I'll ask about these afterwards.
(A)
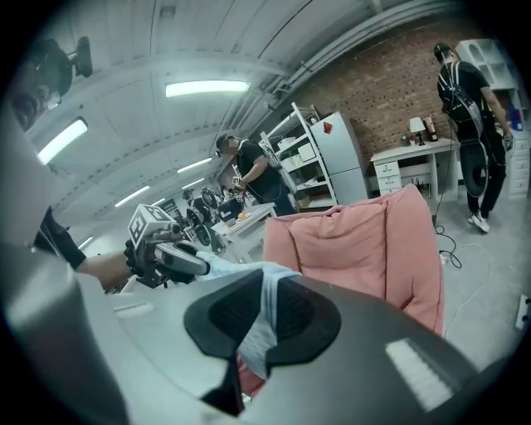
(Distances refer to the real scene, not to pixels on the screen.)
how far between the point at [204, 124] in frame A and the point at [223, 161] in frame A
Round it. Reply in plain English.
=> Just about 2.3 meters.
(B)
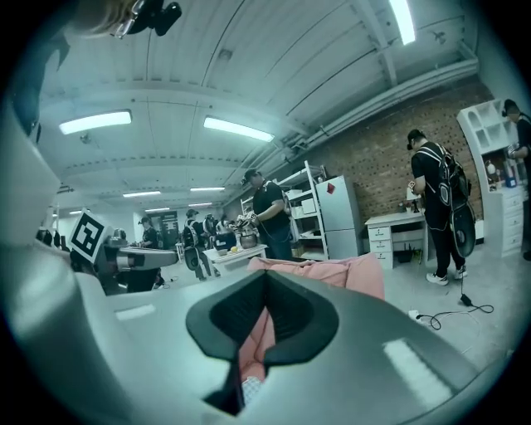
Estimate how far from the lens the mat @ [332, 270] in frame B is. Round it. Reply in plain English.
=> Somewhere near 0.5 meters.
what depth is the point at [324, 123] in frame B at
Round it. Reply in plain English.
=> Roughly 2.3 meters.
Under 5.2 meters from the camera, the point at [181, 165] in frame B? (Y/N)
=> Y
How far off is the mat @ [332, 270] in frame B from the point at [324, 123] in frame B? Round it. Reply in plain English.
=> roughly 3.0 meters
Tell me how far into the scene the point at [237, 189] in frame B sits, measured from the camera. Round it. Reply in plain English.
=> I'd estimate 5.1 meters.
